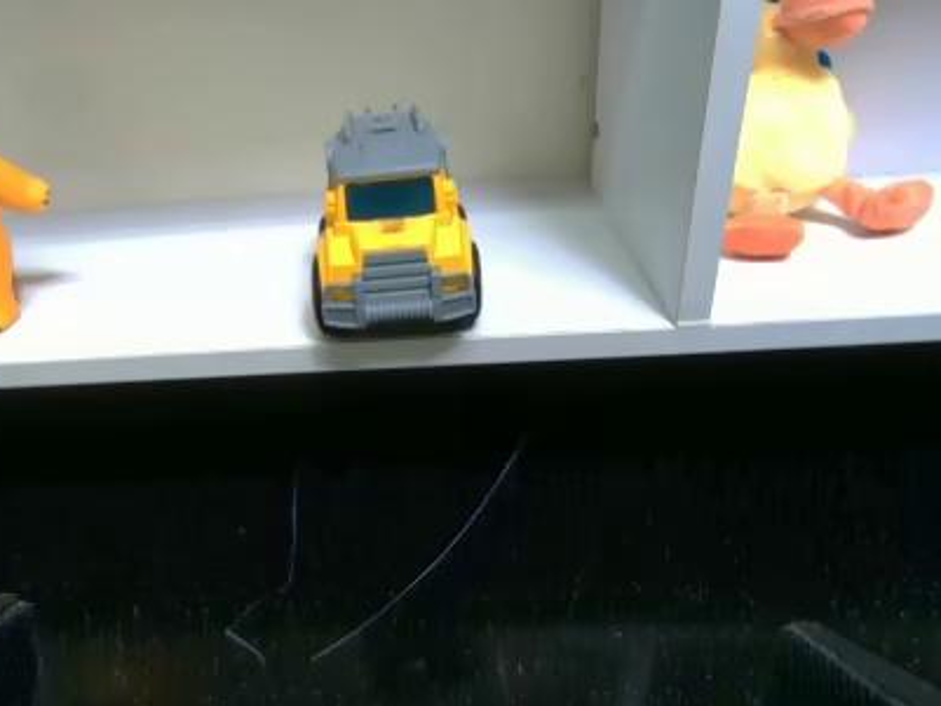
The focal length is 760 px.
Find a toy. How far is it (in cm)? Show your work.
Location: (395, 273)
Endpoints: (319, 223), (464, 217)
Size in pixels = sqrt((464 - 319)**2 + (223 - 217)**2) = 145 px
Actual size ~ 5.3 cm
Depth = focal length * actual size / size in pixels = 760 * 5.3 / 145 = 27.8 cm
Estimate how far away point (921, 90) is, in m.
0.38
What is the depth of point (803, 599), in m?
0.29
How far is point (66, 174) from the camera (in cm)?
46.3
